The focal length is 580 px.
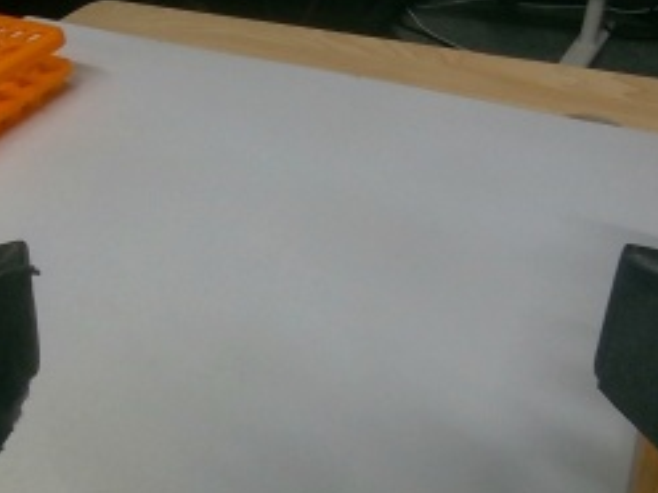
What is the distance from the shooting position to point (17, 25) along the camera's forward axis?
1.428ft

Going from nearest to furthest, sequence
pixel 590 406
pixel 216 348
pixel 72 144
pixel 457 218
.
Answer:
pixel 590 406
pixel 216 348
pixel 457 218
pixel 72 144

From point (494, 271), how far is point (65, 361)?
20.5cm

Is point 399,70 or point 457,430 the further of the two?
point 399,70

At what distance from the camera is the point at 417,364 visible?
24.8 centimetres

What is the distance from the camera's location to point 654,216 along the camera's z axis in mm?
300

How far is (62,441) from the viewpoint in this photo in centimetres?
23.0

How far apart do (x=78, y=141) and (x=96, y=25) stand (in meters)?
0.262

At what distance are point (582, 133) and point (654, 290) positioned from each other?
297 mm

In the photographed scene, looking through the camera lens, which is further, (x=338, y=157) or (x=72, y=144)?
(x=72, y=144)

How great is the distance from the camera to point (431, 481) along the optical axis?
21.3 centimetres

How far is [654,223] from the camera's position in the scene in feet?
0.971

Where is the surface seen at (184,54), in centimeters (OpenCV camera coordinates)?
(-12.3, -16.3, 47.2)

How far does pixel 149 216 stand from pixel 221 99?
0.422 ft

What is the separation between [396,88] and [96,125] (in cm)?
21.7

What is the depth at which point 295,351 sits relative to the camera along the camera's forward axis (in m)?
0.256

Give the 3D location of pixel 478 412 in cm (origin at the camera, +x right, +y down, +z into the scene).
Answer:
(5.6, 6.3, 23.1)

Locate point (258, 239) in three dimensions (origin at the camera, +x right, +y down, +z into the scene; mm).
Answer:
(-39, -4, 307)

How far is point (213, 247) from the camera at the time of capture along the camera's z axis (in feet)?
1.001

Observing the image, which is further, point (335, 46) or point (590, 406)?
point (335, 46)

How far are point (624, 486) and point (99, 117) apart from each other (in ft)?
1.246

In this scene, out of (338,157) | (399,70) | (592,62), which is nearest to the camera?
(338,157)

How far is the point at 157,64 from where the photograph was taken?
463 mm
